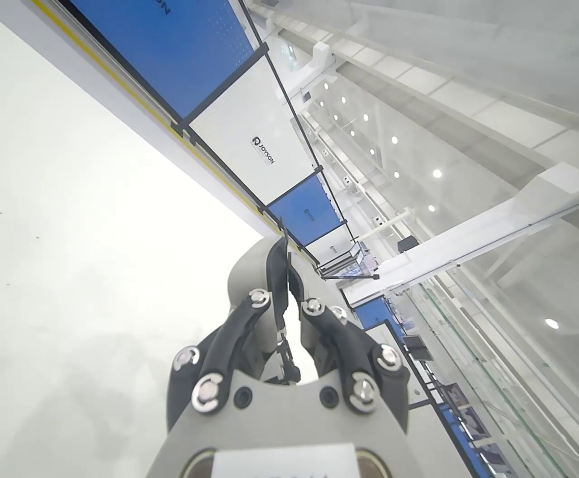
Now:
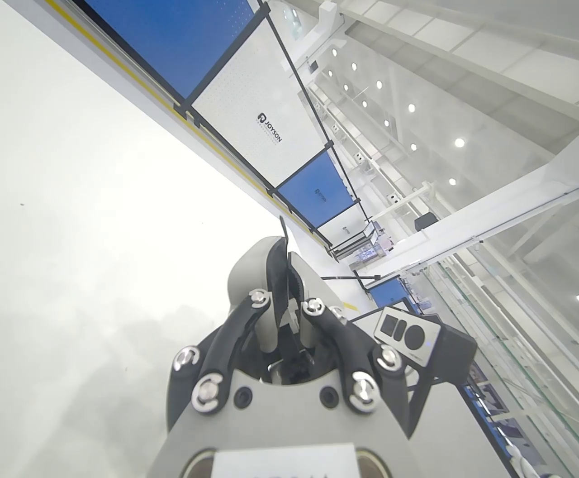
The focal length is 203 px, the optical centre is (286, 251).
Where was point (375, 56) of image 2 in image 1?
[362, 92]
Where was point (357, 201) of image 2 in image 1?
[344, 222]
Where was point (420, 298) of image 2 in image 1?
[404, 319]
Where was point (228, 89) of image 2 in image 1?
[225, 113]
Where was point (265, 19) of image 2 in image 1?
[263, 56]
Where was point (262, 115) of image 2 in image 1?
[257, 138]
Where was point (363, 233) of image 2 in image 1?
[349, 253]
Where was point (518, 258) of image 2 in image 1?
[492, 282]
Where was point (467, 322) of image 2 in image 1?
[448, 343]
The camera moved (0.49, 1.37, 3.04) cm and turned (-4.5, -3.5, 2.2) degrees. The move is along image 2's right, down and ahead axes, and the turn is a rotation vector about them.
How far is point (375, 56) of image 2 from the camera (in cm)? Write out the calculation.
Same point in image 1: (362, 92)
Lens distortion: small
Corrected for the turn = (362, 92) rotated by (4.5, 3.5, -2.2) degrees = (375, 56)
Shift in x = 375 - 375 = 0 px, too small to triangulate
Depth ≈ 468.8 cm
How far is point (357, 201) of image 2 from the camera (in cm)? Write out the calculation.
Same point in image 1: (344, 222)
Lens distortion: small
Corrected for the turn = (344, 222) rotated by (4.5, 3.5, -2.2) degrees = (357, 202)
Shift in y = 202 - 201 = 1 px, too small to triangulate
Depth ≈ 318.7 cm
